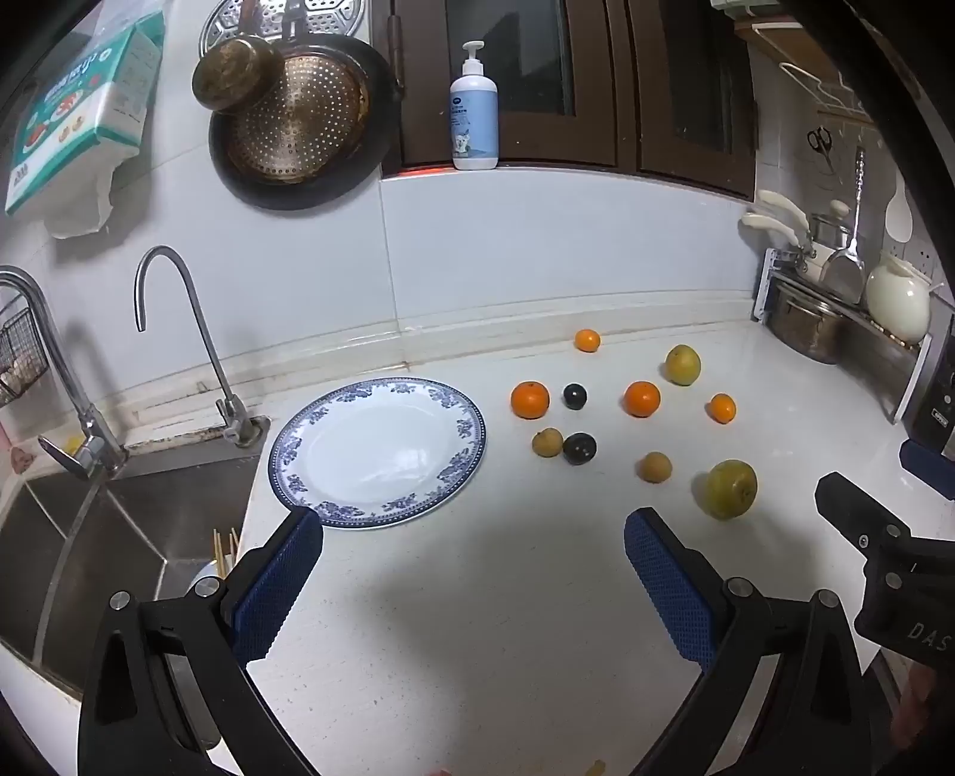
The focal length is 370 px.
The picture puts the blue-rimmed plate at a depth of 35 cm.
The estimated width of the small orange fruit at (529, 400) is 4 cm.
